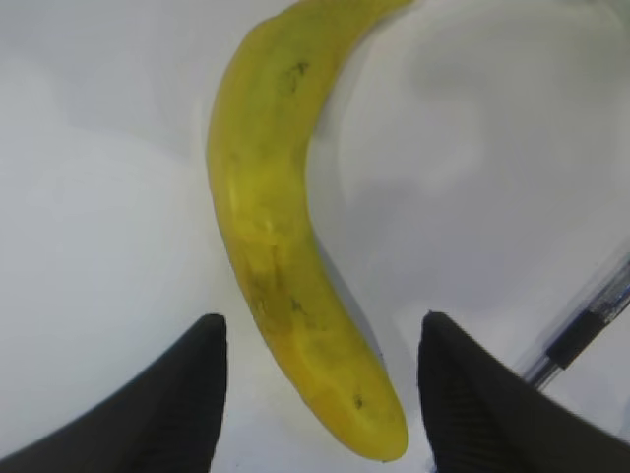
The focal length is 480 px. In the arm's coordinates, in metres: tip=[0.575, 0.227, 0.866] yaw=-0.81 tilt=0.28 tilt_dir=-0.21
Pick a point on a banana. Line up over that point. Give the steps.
Banana: at (283, 69)
Where the gripper would land: (290, 281)
Gap right in the image ≈ -0.001 m
Gap up in the image ≈ 0.071 m
Image right, in the arm's axes = (cos(yaw), sin(yaw)) = (cos(-0.81), sin(-0.81)) = (0.689, -0.724)
Image up, in the arm's axes = (-sin(yaw), cos(yaw)) = (0.724, 0.689)
Move = gap right × image right + gap up × image up = -0.001 × (0.689, -0.724) + 0.071 × (0.724, 0.689) = (0.051, 0.050) m
Target = tip + move = (0.575, 0.227) + (0.051, 0.050) = (0.626, 0.277) m
Length of the move = √(0.051² + 0.050²) = 0.071 m
Already lined up (within 0.02 m)? 0.071 ≥ 0.02, so no
